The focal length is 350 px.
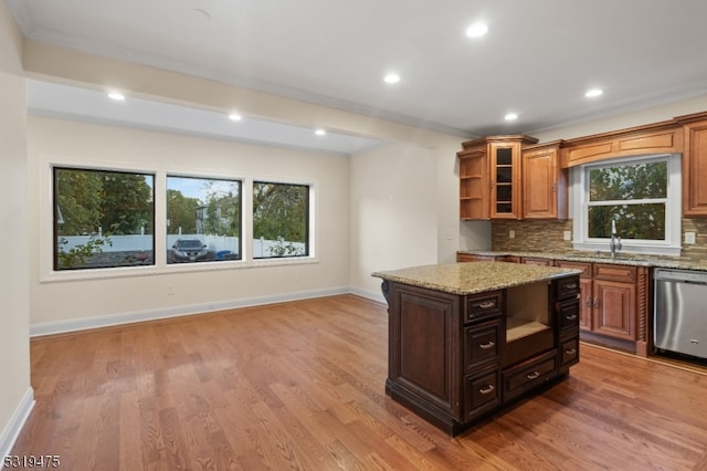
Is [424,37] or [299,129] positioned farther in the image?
[299,129]

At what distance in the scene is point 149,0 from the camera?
216 cm

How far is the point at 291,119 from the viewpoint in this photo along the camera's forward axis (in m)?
3.59

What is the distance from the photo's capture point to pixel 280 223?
609 centimetres

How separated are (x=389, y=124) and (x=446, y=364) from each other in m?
3.05

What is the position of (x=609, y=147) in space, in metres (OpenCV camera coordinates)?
(2.93, -1.01, 3.99)

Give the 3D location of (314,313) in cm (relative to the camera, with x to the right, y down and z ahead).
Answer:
(-58, 115, 514)

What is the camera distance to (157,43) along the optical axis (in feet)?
8.75

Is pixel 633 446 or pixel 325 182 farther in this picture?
pixel 325 182

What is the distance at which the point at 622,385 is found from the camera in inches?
111

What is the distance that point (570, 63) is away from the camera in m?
3.00

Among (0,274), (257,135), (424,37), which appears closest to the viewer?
(0,274)

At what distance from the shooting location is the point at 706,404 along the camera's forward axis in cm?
249

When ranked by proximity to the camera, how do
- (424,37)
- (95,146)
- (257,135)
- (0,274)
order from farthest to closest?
(257,135) > (95,146) > (424,37) > (0,274)

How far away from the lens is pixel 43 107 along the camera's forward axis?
13.2ft

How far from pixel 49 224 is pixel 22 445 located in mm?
3041

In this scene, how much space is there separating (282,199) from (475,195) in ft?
10.5

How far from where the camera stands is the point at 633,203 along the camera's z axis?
159 inches

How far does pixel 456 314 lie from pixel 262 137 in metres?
4.30

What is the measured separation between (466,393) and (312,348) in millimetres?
1943

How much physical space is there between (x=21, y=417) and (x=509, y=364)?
325cm

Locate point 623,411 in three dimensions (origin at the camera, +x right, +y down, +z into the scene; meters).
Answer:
(1.87, 1.22, 2.41)

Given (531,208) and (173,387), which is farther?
(531,208)
